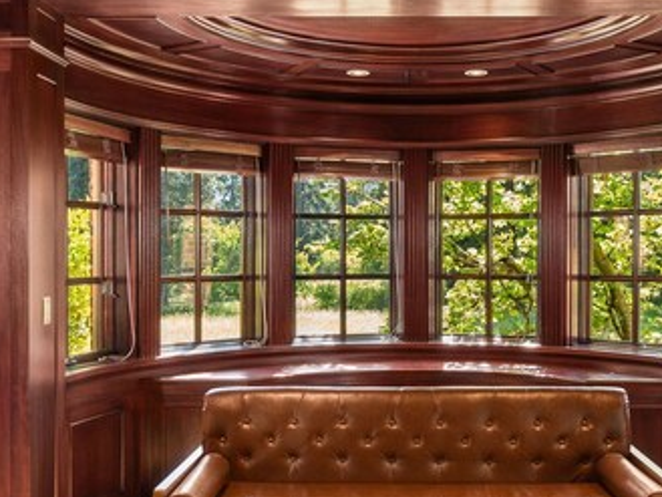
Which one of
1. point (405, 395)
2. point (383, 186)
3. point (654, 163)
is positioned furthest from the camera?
point (383, 186)

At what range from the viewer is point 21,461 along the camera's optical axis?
3588mm

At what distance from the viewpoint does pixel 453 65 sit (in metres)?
4.94

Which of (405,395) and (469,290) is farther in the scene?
(469,290)

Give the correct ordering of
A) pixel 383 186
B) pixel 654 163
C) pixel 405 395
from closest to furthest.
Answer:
pixel 405 395
pixel 654 163
pixel 383 186

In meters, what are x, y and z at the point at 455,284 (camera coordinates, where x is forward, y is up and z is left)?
(5.59, -0.25, -0.88)

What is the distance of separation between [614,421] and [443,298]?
7.35 ft

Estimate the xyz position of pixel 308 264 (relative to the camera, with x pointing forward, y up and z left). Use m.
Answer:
(5.59, -0.11, 0.14)

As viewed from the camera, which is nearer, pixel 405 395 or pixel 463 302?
pixel 405 395

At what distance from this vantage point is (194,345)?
5.19 meters

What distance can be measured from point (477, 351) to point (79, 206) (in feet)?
8.68

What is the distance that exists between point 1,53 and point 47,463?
1.83 metres

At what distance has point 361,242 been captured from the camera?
5.67m

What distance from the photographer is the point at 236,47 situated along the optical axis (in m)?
4.71

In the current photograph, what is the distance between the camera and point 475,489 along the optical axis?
3336mm

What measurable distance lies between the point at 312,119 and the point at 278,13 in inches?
68.1

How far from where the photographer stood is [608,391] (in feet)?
11.5

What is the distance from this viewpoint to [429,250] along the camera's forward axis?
5572 mm

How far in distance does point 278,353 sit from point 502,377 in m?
1.51

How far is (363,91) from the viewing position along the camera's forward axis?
548 cm

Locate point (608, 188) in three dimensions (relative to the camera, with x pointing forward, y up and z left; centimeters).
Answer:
(506, 39, -179)

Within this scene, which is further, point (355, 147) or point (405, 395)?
point (355, 147)

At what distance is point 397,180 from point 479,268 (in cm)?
84
